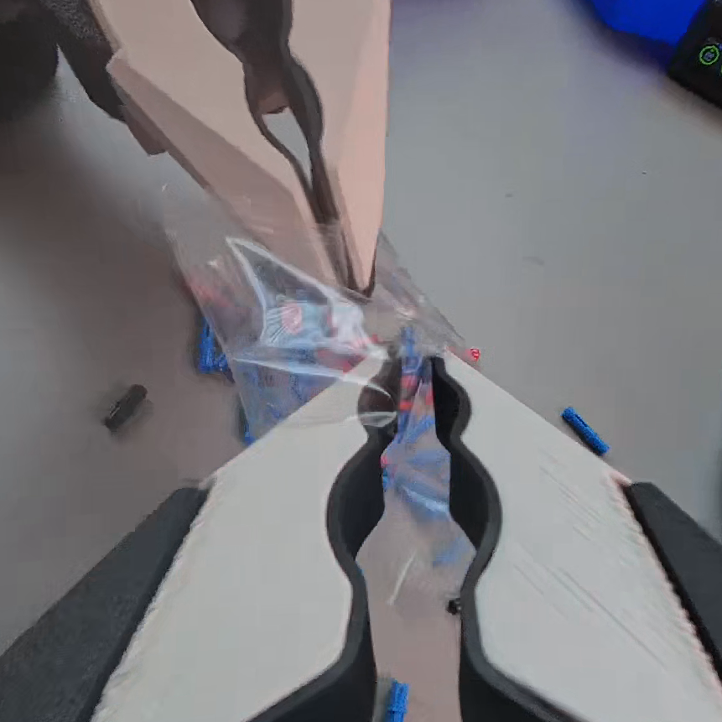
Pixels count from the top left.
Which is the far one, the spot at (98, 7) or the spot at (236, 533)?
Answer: Farther: the spot at (98, 7)
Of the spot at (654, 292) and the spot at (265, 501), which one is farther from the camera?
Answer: The spot at (654, 292), it's more distant.
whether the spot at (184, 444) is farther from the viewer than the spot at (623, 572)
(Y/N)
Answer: Y
